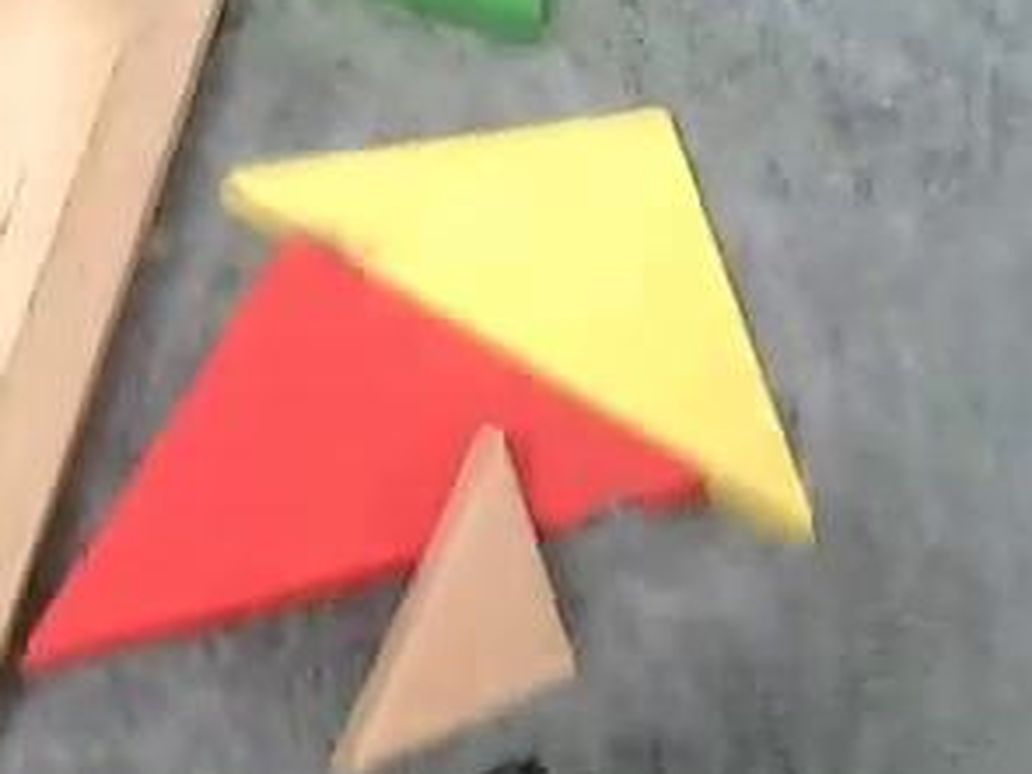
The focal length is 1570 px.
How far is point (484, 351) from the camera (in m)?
0.224
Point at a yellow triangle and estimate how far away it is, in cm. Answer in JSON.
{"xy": [557, 264], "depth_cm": 23.4}
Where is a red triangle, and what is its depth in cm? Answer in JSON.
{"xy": [278, 502], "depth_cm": 20.6}
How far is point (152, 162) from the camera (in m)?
0.210
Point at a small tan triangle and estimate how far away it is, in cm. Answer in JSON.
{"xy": [463, 621], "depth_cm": 20.8}
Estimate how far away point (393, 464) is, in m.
0.214
